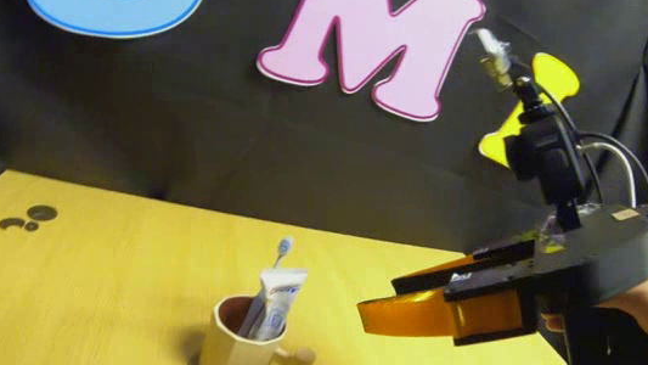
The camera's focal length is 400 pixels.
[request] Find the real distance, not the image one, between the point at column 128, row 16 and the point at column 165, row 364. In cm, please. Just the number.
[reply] 53.4
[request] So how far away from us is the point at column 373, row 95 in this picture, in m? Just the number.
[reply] 0.670
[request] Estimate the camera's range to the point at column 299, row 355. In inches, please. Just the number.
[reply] 13.3
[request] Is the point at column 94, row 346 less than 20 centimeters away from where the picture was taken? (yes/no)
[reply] no
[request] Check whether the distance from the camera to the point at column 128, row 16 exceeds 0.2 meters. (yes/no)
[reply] yes
